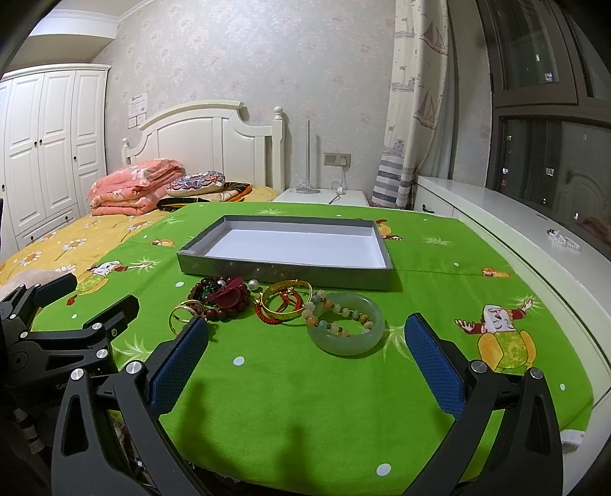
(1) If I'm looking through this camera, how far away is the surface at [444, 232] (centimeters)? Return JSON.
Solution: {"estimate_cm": 47.4}
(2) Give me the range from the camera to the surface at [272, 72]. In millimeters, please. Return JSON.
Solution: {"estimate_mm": 1248}
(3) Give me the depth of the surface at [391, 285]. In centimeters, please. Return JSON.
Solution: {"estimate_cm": 29.8}
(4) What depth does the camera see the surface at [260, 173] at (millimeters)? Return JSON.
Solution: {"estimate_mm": 1543}
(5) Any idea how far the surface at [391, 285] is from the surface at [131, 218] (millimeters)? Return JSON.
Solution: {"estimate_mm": 1496}
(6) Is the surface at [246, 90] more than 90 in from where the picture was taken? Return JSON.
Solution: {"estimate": false}
